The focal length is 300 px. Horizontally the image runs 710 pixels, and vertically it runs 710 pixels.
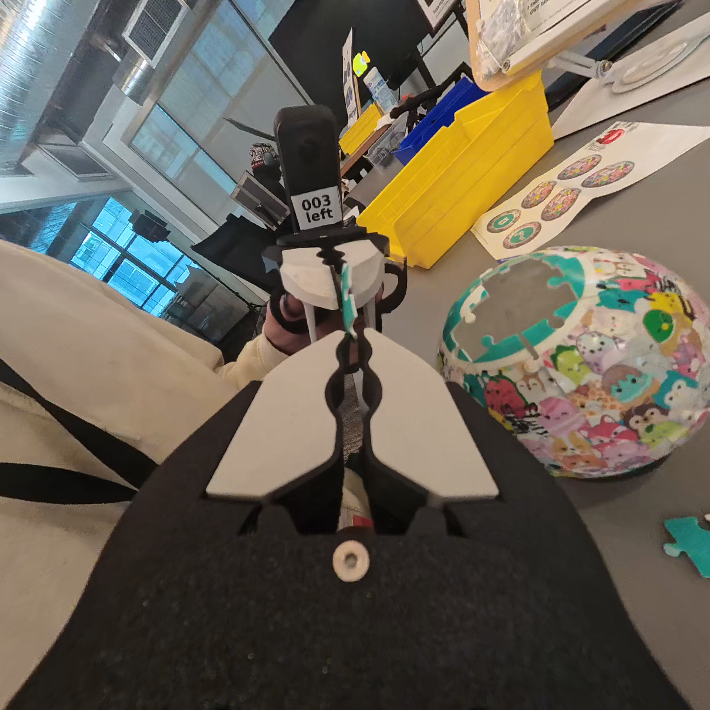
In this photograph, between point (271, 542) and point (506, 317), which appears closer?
point (271, 542)

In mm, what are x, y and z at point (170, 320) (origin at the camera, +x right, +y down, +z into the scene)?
(-2768, -519, 4473)

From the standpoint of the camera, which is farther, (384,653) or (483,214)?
(483,214)

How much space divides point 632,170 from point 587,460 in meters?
0.36

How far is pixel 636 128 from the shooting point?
35.4cm

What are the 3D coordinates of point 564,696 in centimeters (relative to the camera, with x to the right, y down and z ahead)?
(2.6, 4.2, 3.7)

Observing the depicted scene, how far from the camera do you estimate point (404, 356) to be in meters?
0.11

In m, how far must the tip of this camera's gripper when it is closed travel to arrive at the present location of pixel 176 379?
0.21

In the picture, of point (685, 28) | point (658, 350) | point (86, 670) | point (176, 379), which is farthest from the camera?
point (685, 28)

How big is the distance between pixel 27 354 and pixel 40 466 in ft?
0.27

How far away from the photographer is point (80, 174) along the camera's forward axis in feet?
11.48

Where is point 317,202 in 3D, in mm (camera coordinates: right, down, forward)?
(-31, -126, 246)

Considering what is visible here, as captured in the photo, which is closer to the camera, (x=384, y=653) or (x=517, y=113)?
(x=384, y=653)

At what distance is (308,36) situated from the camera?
2822 mm

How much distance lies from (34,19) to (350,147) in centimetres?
247.8

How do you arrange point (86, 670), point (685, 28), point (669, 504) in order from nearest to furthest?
point (86, 670) → point (669, 504) → point (685, 28)

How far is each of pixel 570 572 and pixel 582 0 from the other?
0.55m

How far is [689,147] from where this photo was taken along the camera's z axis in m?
0.29

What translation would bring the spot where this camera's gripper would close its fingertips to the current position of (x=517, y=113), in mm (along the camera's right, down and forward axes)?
(228, -328, 273)

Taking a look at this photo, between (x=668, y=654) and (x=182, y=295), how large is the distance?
522.8cm

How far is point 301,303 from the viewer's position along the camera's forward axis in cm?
22.4

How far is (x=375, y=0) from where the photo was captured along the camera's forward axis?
2.71 m

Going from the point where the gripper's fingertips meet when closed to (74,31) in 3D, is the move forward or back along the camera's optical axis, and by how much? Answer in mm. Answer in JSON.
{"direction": "forward", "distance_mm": 2187}

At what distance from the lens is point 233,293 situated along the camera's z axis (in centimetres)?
453.0

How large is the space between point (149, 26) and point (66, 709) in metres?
4.99

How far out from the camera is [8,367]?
0.18 m

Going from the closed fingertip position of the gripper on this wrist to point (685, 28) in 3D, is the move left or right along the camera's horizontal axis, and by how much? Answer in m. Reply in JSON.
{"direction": "right", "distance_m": 0.444}
